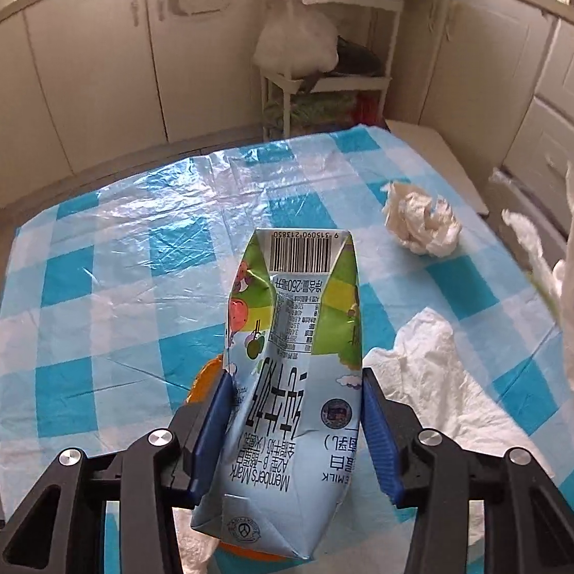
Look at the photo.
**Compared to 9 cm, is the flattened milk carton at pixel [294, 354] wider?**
no

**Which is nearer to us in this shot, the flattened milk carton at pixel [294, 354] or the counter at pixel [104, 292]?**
the flattened milk carton

